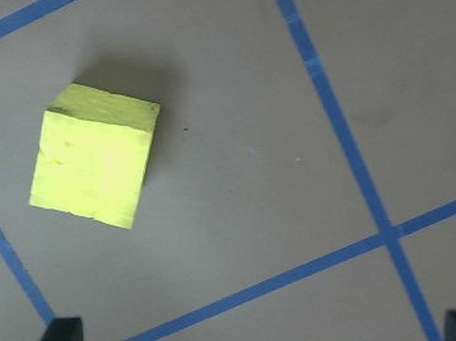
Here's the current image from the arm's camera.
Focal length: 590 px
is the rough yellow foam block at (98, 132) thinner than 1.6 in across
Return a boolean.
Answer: false
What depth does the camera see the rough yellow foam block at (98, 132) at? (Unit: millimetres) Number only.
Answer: 333
